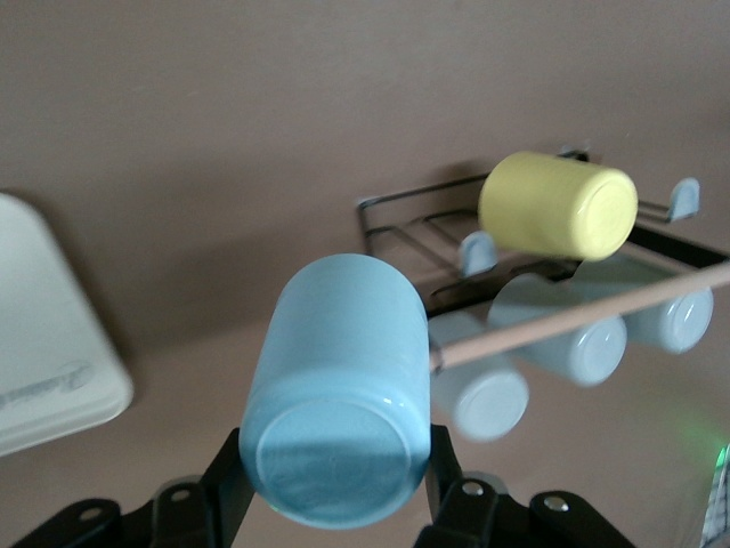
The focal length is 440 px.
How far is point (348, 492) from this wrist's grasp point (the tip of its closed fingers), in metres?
0.036

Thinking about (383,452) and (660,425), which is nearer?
(383,452)

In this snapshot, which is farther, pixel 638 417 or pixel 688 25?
pixel 638 417

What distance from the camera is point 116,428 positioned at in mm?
431

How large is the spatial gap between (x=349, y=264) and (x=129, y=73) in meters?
0.269

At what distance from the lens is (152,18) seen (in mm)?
321

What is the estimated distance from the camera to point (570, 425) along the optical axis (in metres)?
0.576

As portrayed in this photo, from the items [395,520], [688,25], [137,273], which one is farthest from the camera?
[395,520]

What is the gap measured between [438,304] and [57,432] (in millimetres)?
389

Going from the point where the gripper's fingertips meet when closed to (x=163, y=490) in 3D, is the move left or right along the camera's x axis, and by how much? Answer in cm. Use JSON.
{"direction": "left", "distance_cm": 4.3}

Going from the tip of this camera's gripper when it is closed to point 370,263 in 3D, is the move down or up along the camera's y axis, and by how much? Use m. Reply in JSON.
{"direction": "up", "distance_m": 0.069}

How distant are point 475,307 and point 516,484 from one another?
296 millimetres

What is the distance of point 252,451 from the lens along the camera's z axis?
0.126 m

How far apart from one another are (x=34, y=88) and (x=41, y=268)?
5.50 inches

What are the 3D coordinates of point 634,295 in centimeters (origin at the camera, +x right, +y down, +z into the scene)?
(17.4, 1.1, 28.8)

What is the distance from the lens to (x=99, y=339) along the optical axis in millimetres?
394

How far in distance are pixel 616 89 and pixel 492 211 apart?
22.1cm

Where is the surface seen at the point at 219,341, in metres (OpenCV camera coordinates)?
(-0.143, 0.060, 0.423)

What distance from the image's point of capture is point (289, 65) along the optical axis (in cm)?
35.3

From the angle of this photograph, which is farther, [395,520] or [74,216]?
[395,520]

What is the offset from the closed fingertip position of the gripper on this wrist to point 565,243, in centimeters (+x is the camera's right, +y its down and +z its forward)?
(13.8, -8.5, 12.2)

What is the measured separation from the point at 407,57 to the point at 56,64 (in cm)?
26.7

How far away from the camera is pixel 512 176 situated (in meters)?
0.315

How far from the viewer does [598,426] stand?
0.589 m

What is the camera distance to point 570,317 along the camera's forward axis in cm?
28.2

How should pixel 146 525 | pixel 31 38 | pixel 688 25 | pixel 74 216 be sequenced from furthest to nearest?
1. pixel 688 25
2. pixel 74 216
3. pixel 31 38
4. pixel 146 525

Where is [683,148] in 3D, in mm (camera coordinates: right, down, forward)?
(336, -138, 466)
